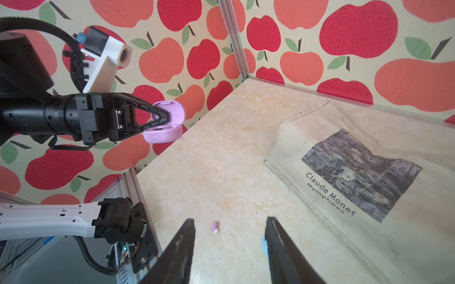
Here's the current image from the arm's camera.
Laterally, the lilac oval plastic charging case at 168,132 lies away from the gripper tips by 85mm left.
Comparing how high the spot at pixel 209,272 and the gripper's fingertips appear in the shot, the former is lower.
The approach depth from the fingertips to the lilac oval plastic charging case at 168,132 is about 135mm.
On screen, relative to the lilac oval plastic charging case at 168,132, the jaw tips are lower.
